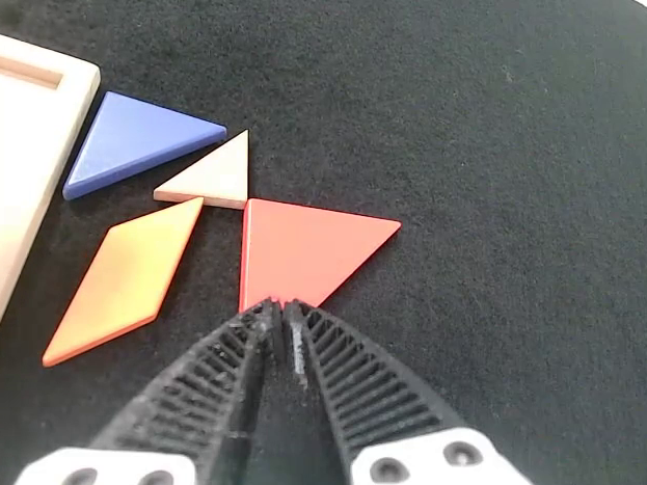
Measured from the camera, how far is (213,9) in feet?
0.706

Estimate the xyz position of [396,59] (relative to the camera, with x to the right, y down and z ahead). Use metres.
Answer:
(0.038, -0.096, 0.246)

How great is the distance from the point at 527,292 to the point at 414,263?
5.7 cm

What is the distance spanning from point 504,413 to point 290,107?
6.14 inches

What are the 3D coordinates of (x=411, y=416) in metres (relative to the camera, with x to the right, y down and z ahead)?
(0.016, 0.032, 0.088)

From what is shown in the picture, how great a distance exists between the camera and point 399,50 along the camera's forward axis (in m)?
0.250

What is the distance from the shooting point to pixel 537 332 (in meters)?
0.211

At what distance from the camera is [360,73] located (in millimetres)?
234

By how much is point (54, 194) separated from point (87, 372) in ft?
0.204

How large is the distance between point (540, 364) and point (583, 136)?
14.4 cm

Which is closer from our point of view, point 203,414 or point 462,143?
point 203,414

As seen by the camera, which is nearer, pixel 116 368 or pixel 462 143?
pixel 116 368

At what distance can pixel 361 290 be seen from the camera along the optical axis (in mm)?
189

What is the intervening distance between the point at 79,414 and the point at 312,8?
20.7cm

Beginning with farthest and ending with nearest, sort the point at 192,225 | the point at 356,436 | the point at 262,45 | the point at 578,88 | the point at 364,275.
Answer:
1. the point at 578,88
2. the point at 262,45
3. the point at 364,275
4. the point at 192,225
5. the point at 356,436

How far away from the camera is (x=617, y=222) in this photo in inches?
10.13

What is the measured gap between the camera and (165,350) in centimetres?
15.5

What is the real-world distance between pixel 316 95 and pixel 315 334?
0.448 feet

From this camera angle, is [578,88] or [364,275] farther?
[578,88]

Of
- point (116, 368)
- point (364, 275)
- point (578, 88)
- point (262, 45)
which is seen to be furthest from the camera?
point (578, 88)

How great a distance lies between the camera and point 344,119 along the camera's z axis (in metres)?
0.219

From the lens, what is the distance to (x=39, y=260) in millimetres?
153

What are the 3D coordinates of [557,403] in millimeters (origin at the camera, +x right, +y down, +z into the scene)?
(98, 67, 201)
